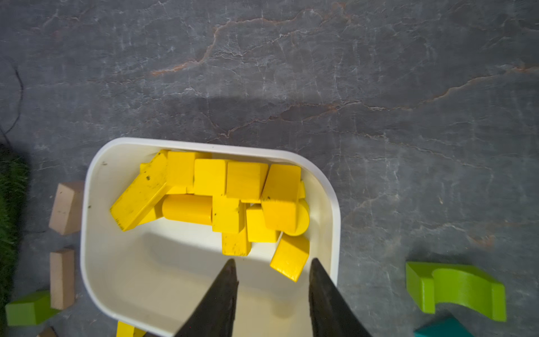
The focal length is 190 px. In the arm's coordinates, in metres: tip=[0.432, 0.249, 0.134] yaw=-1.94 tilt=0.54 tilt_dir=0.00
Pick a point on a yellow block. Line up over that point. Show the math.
Yellow block: at (289, 260)
Going straight down, the gripper lands at: (287, 231)
Gap right in the image ≈ -0.001 m
Gap up in the image ≈ -0.030 m
Image right, in the arm's axes = (cos(yaw), sin(yaw)) = (cos(-1.94), sin(-1.94)) = (-0.361, -0.933)
Image up, in the arm's axes = (-sin(yaw), cos(yaw)) = (0.933, -0.361)
Move = gap right × image right + gap up × image up = -0.001 × (-0.361, -0.933) + (-0.030) × (0.933, -0.361) = (-0.028, 0.012) m
Goal = tip + move = (0.432, 0.249) + (-0.028, 0.012) = (0.404, 0.261) m
Distance to move = √((-0.028)² + 0.012²) = 0.030 m
Lined up before moving (within 0.02 m)? 0.030 ≥ 0.02, so no
